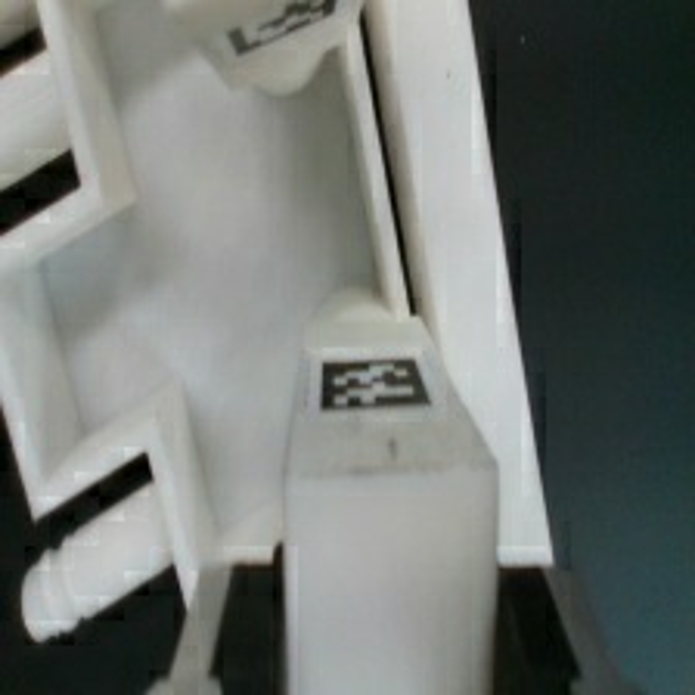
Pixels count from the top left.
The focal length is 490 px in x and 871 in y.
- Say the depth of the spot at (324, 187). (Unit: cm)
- 15.1cm.
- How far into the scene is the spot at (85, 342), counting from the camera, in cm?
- Somewhere near 14.9cm.
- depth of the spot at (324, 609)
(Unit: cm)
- Its depth is about 6.6cm.
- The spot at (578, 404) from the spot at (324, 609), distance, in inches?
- The distance is about 5.1in.
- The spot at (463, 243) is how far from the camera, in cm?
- That's 12.8cm.
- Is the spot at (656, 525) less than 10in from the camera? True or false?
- true
